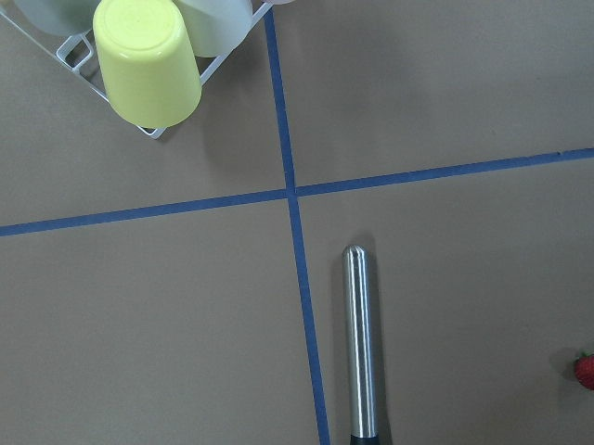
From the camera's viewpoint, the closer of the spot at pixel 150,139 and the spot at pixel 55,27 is the spot at pixel 55,27.
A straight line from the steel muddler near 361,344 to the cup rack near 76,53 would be 0.40 metres long.
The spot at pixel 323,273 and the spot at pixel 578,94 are 0.31 metres apart.
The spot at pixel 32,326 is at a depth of 0.43 metres.
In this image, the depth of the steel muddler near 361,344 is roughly 0.40 metres.
